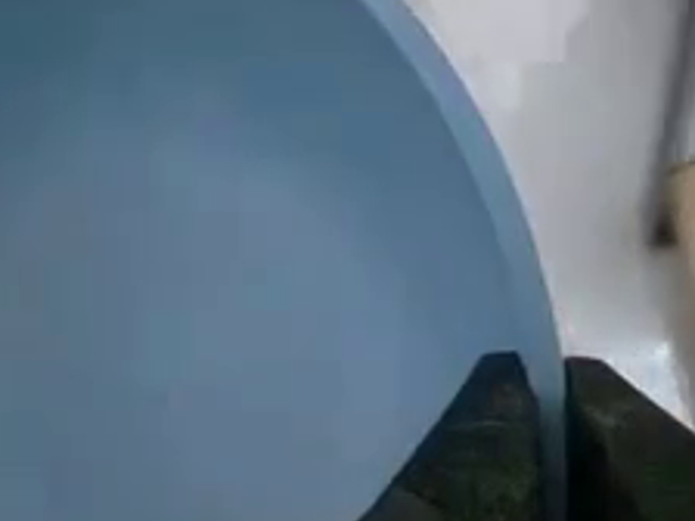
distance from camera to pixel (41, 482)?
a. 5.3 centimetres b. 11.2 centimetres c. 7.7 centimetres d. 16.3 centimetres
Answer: d.
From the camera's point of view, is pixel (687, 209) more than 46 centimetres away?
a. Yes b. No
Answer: b.
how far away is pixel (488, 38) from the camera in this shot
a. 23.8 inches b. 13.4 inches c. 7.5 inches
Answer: b.
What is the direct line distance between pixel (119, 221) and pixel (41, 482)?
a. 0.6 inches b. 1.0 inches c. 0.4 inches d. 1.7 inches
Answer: d.
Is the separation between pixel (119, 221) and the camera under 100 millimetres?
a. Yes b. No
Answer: b.
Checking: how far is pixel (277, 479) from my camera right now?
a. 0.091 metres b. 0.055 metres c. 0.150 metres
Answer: c.
